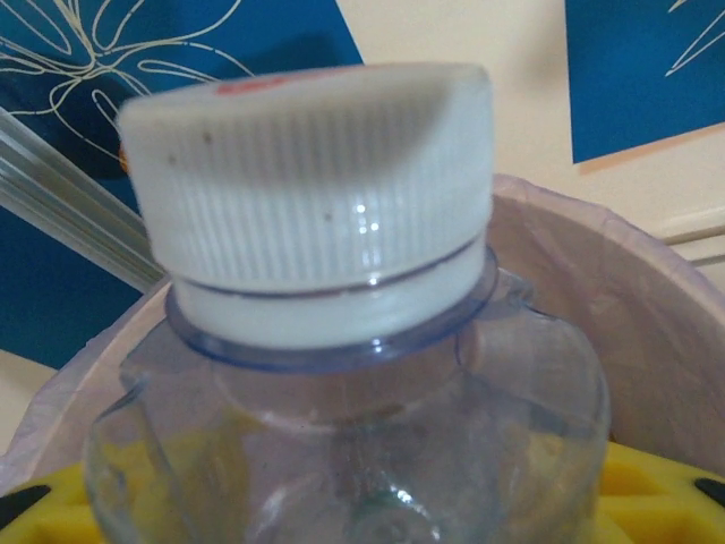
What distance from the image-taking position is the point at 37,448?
18.1 centimetres

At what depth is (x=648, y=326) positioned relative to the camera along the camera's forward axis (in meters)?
0.14

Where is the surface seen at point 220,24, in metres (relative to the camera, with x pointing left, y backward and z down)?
(0.087, -0.268, -0.150)

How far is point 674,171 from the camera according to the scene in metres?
0.37

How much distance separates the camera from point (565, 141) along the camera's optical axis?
34.2 cm

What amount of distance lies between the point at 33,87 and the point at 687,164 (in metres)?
0.49

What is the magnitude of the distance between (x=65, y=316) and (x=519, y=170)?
15.48 inches

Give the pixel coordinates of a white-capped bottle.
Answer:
(351, 374)

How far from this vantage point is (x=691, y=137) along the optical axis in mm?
338

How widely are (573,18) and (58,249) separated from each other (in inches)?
16.45

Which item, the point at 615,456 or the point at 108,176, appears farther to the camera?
the point at 108,176

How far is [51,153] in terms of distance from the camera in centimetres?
34.5

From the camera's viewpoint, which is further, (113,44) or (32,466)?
(113,44)

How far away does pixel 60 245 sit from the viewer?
0.37 meters

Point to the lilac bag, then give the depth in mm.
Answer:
[640,306], 135 mm

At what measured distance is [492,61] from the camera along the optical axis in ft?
0.95

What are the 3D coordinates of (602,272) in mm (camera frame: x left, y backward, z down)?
(-77, -143, 0)

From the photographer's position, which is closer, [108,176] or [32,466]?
[32,466]

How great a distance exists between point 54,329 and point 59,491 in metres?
0.35
